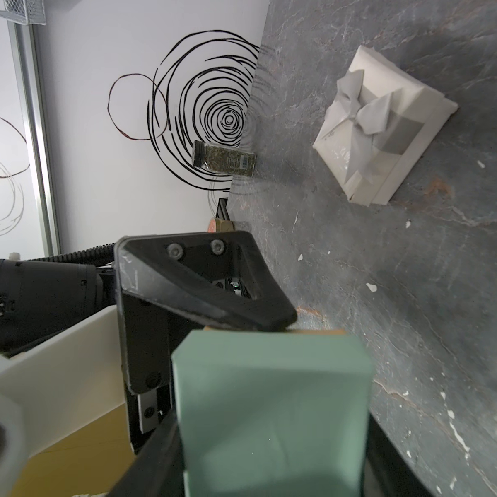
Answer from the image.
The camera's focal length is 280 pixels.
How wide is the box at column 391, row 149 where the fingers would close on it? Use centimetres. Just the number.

7.2

